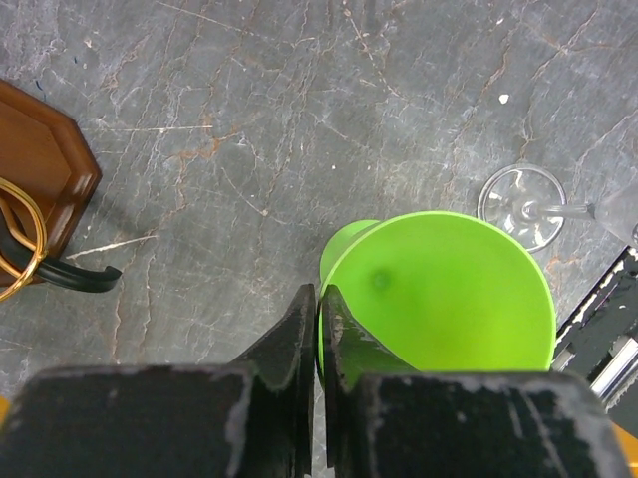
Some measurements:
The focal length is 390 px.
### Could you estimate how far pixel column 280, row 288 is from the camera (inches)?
12 inches

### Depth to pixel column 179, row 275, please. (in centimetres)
29 centimetres

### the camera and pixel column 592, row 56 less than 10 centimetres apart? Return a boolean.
false

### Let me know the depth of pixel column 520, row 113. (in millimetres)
288 millimetres

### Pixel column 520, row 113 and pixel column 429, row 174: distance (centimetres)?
8 centimetres

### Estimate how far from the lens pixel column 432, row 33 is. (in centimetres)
28 centimetres

